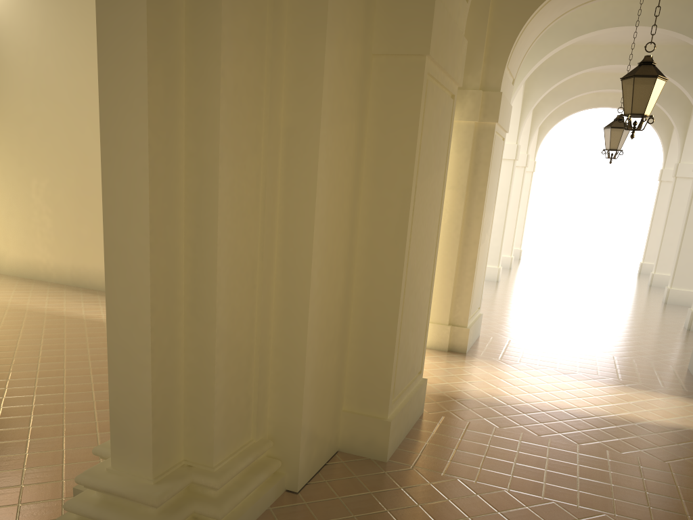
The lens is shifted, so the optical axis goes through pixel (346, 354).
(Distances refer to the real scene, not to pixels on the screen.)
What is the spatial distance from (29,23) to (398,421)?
11.0 m

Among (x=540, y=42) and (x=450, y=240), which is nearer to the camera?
(x=450, y=240)

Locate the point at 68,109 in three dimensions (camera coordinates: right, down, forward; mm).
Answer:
(-5392, -4747, 11476)

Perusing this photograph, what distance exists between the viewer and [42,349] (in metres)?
8.21

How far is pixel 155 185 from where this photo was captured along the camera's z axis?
3.56 meters

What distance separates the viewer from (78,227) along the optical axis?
12.1 metres

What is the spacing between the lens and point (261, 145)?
13.6 feet

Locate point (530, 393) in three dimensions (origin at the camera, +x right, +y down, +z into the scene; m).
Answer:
(2.51, 0.52, 8.07)

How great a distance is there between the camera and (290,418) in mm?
4845

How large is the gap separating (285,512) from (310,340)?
4.51 ft

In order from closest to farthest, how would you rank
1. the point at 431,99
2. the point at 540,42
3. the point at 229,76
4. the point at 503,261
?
the point at 229,76, the point at 431,99, the point at 540,42, the point at 503,261

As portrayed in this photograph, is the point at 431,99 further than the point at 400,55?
Yes

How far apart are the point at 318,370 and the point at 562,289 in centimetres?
1453

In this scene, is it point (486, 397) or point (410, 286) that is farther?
point (486, 397)

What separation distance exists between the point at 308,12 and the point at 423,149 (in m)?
1.57

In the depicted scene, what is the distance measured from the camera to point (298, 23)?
4.08 metres

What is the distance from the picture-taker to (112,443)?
4.09 metres

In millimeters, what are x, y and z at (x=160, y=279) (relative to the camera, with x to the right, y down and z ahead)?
(-1180, -472, 3750)

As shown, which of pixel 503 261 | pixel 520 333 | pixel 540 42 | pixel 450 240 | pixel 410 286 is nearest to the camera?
pixel 410 286

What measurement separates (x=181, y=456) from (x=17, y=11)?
11.4 meters

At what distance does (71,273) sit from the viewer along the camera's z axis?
40.7 ft

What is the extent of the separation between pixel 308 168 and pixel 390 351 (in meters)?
1.89

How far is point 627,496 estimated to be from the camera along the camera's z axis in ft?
17.8
